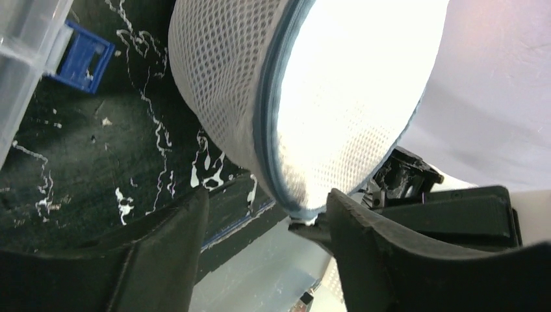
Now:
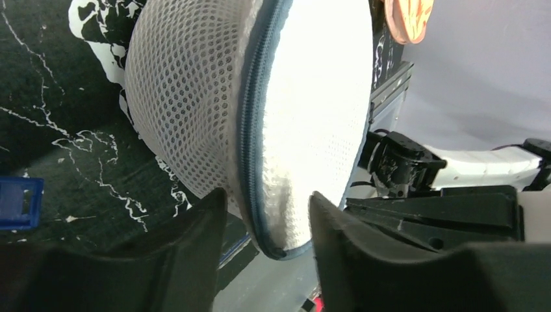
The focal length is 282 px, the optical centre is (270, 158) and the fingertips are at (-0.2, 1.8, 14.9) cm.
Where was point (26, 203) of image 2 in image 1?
[93, 63]
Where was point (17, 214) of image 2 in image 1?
[84, 70]
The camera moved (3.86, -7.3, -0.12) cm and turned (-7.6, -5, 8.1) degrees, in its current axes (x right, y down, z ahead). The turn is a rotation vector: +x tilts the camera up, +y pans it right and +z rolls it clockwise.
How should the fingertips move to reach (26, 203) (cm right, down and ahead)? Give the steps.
In image 1: (93, 63)
Lens distortion: small
Corrected for the turn = (93, 63) rotated by (7.6, 5, -8.1) degrees = (104, 50)
Parallax in y = 50 - 203 = -153 px
Pixels from centre = 50 - 158 = -108 px
Depth = (focal length * move down - pixels from centre * move ahead) / parallax = (282 * (-7.3) - (-108) * (-0.12)) / (-153) = (-2058.6 - 12.96) / (-153) = -2071.56 / (-153) = 13.5 cm
Right of the camera ~ -11.9 cm
Down from the camera ~ 2.2 cm
From the fingertips = (right, down, depth) - fingertips = (-11.9, 2.2, 13.5) - (-0.2, 1.8, 14.9) = (-11.7, 0.4, -1.4) cm
Between the fingers? no
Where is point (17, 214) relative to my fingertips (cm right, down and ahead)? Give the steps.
In image 1: (84, 70)
Lens distortion: small
Corrected for the turn = (84, 70) rotated by (7.6, 5, -8.1) degrees = (97, 59)
Parallax in y = 59 - 214 = -155 px
Pixels from centre = 59 - 158 = -99 px
Depth = (focal length * move down - pixels from centre * move ahead) / parallax = (282 * (-7.3) - (-99) * (-0.12)) / (-155) = (-2058.6 - 11.88) / (-155) = -2070.48 / (-155) = 13.4 cm
Right of the camera ~ -12.2 cm
Down from the camera ~ 2.7 cm
From the fingertips = (right, down, depth) - fingertips = (-12.2, 2.7, 13.4) - (-0.2, 1.8, 14.9) = (-12.0, 0.9, -1.5) cm
Between the fingers? no
